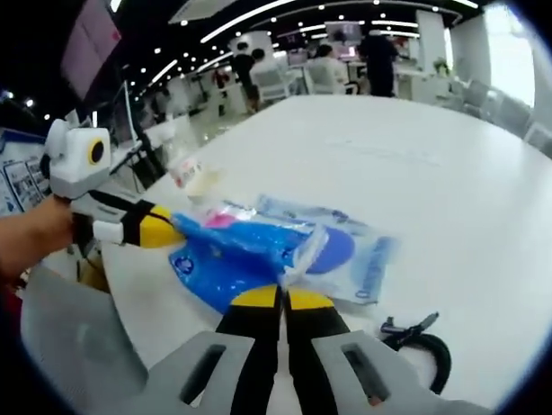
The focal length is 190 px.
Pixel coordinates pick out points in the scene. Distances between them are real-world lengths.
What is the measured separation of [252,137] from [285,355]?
23.75 inches

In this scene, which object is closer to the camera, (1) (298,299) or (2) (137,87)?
(1) (298,299)

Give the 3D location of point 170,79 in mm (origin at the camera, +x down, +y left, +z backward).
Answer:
(-3370, 2842, -3654)

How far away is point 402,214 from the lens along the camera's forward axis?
0.240 meters

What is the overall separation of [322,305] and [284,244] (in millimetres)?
59

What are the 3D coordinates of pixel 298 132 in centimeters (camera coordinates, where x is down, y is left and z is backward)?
(-22.6, -6.6, -54.4)

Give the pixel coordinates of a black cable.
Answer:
(419,338)

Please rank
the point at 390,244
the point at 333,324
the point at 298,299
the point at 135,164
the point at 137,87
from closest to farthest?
1. the point at 333,324
2. the point at 298,299
3. the point at 390,244
4. the point at 135,164
5. the point at 137,87

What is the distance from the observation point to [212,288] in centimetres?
14.1

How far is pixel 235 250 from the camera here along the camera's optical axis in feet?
0.466

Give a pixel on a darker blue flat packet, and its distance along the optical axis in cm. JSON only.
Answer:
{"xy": [209, 275], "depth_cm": 14.7}

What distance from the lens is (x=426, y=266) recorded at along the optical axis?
0.173 meters

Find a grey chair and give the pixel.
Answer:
[70, 351]

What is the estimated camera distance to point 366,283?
17.0cm

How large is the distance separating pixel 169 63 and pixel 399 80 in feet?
17.335

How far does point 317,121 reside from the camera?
22.98 inches

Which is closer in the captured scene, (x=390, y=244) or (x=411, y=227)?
(x=390, y=244)

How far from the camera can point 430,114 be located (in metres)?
0.500

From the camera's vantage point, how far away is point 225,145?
62.1cm

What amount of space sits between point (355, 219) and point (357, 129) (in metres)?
0.349
